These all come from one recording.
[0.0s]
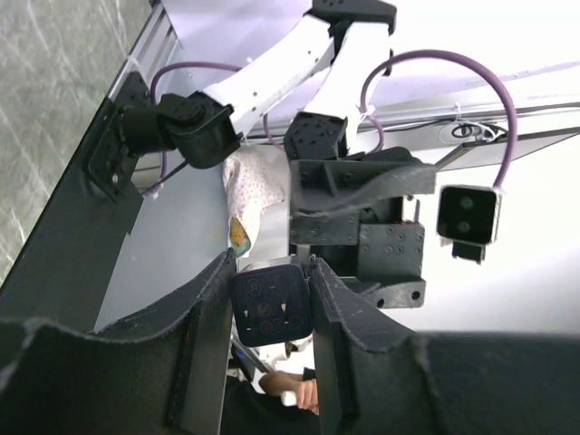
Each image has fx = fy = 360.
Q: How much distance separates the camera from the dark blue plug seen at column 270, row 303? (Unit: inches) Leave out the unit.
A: 5.0
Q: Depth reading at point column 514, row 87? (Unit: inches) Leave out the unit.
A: 30.2
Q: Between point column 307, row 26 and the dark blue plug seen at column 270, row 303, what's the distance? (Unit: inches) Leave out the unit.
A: 17.6
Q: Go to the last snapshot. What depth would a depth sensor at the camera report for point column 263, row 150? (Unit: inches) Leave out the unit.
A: 37.2
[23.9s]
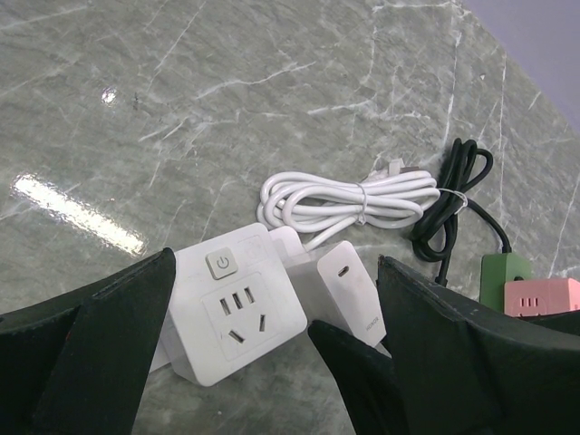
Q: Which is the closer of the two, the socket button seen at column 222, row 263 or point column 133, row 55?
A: socket button seen at column 222, row 263
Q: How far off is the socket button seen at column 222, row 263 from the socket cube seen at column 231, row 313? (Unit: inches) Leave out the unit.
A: 0.9
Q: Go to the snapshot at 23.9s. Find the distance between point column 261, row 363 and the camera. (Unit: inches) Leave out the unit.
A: 10.1
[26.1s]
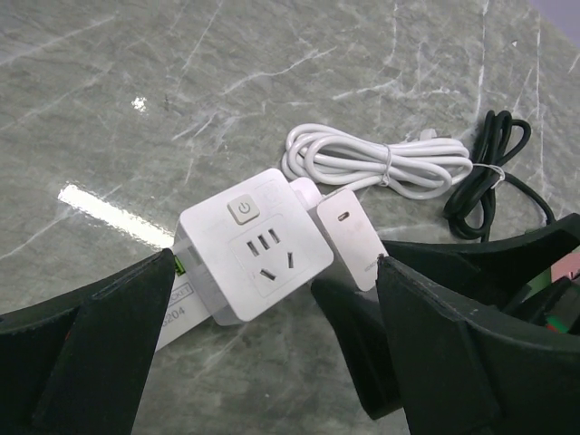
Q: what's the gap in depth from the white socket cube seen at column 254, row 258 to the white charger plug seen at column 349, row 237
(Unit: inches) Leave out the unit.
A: 1.2
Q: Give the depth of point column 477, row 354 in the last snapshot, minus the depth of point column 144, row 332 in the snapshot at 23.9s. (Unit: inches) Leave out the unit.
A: -1.9
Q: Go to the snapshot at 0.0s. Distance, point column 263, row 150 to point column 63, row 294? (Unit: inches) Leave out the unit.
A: 26.1
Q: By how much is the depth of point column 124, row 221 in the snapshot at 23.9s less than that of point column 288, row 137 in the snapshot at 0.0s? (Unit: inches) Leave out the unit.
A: 5.6
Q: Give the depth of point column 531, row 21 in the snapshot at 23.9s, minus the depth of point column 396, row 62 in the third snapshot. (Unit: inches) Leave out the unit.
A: 4.9
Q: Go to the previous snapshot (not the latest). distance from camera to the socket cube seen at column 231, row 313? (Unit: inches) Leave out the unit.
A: 6.3
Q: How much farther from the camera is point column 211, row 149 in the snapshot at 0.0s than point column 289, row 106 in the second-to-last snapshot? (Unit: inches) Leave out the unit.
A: 4.9
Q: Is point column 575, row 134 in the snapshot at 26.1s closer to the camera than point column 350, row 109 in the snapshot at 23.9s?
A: No
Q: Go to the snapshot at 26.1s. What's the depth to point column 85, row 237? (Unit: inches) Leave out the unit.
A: 8.8
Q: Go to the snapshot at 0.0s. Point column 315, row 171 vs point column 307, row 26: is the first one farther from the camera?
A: No
